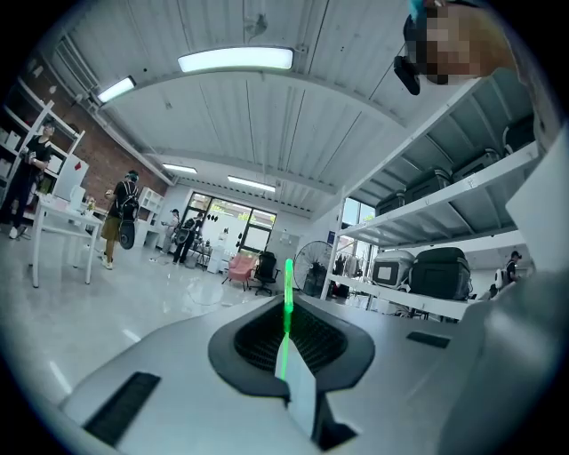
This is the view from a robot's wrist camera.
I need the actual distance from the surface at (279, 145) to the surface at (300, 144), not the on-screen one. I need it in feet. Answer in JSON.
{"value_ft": 1.3}
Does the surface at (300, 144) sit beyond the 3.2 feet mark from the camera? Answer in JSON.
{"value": true}
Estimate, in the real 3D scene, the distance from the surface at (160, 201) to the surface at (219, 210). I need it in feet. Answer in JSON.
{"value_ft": 7.5}
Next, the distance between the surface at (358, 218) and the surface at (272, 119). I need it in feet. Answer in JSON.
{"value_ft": 14.4}
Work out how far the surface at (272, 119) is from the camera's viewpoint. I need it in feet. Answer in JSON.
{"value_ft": 5.4}
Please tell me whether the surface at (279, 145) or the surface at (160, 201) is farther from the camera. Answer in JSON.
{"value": "surface at (160, 201)"}
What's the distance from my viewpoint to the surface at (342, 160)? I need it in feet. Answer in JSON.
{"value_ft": 6.9}
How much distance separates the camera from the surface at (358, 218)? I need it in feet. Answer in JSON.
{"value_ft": 15.2}
